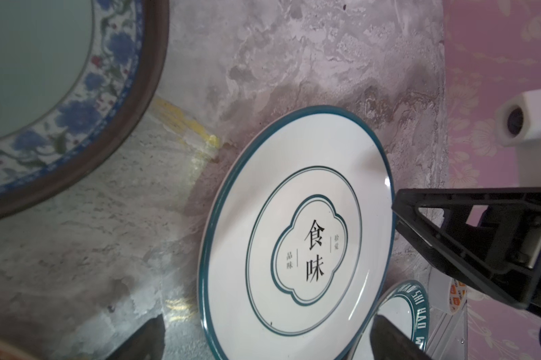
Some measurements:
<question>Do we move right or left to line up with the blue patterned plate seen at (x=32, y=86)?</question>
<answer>left</answer>
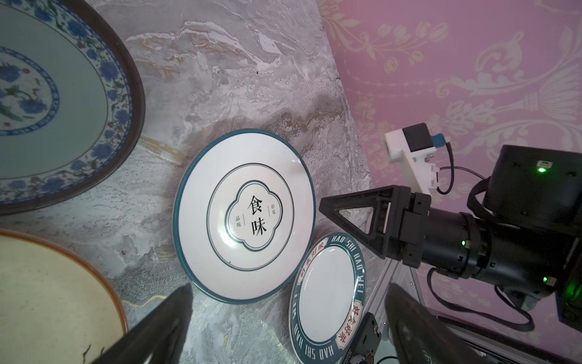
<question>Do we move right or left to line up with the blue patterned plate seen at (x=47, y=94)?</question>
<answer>left</answer>
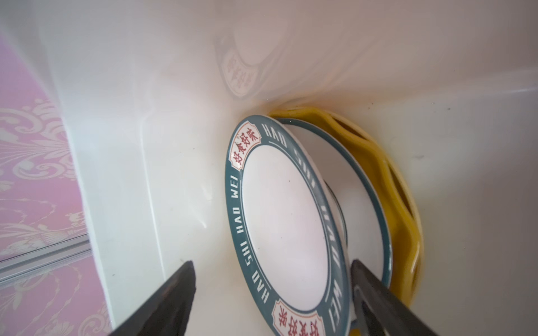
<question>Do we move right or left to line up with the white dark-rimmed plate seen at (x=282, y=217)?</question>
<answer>right</answer>
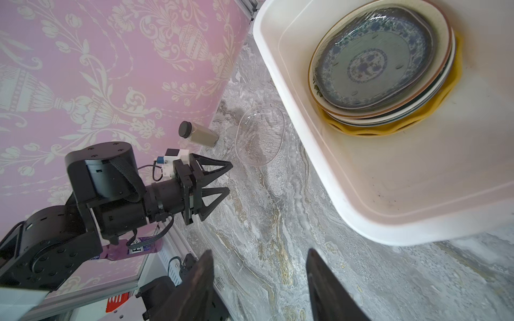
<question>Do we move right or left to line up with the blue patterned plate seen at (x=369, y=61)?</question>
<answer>right</answer>
